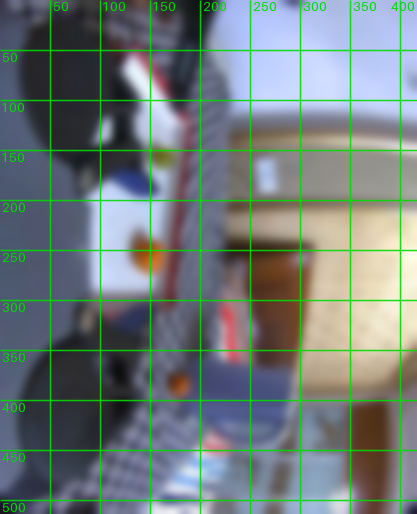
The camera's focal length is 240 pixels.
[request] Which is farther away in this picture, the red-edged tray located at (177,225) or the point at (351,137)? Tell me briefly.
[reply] The farther one is the point at (351,137).
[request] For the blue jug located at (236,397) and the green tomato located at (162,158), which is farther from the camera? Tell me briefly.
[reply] Looks like the blue jug.
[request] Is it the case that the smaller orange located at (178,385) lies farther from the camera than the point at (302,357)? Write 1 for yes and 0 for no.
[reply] 0
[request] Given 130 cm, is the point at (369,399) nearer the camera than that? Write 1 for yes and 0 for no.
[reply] 0
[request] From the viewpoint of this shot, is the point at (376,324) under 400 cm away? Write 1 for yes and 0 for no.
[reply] 1
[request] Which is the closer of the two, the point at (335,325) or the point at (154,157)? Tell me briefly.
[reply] Pretty sure it's the point at (154,157).
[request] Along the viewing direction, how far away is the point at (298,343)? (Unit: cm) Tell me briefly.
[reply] That's 177.6 cm.
